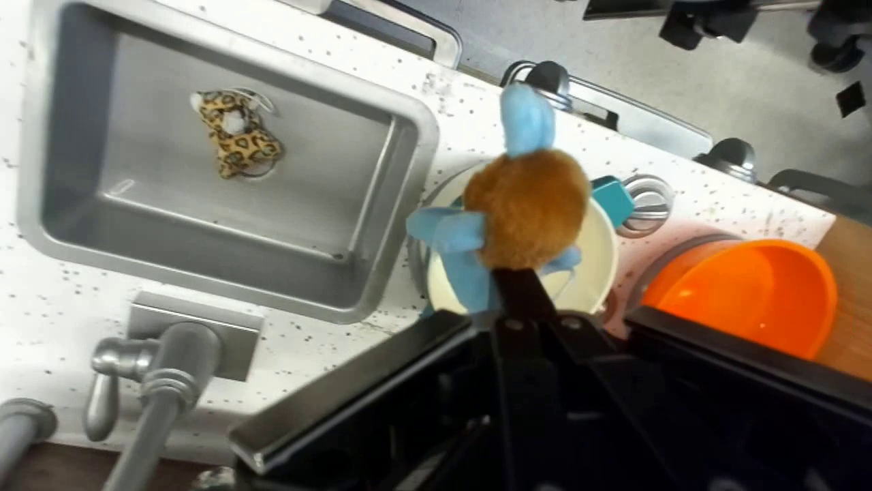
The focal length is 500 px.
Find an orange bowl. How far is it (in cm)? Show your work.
Location: (752, 288)
Opposite edges: (674, 258), (833, 313)
Apparent size = sqrt((833 - 674)^2 + (313 - 258)^2) = 168 px
Actual size ≈ 13.2 cm
Distance from the camera = focal length * actual size / apparent size = 500 * 13.2 / 168 = 39.3 cm
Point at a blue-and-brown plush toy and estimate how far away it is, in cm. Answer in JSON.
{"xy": [513, 230], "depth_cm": 15.4}
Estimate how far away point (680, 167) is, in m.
0.391
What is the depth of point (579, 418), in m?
0.096
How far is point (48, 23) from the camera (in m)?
0.287
